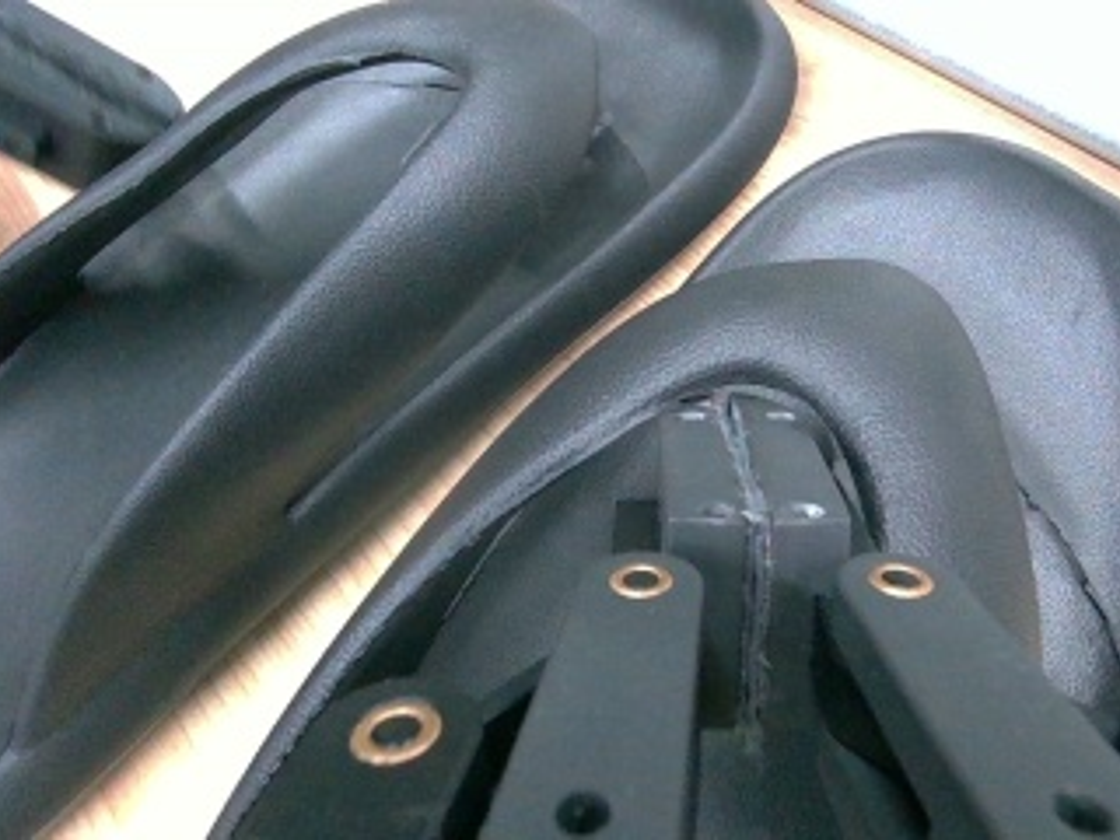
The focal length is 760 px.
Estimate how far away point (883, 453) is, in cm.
9.6
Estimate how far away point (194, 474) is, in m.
0.12
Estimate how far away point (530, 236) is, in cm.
14.9
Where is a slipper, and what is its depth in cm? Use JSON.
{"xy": [127, 414], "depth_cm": 15.8}
